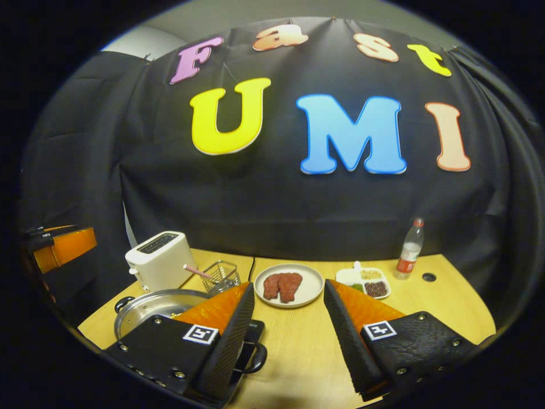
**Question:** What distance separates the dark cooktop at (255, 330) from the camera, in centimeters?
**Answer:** 27.8 centimeters.

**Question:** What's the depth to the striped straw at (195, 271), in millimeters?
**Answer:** 405 millimeters.

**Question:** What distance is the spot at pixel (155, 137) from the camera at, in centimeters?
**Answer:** 58.7 centimeters.

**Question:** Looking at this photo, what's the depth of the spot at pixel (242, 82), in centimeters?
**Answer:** 52.6 centimeters.

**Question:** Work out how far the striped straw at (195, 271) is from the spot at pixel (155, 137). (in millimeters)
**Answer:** 609 millimeters.

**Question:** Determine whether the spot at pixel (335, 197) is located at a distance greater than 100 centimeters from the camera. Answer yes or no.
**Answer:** No.

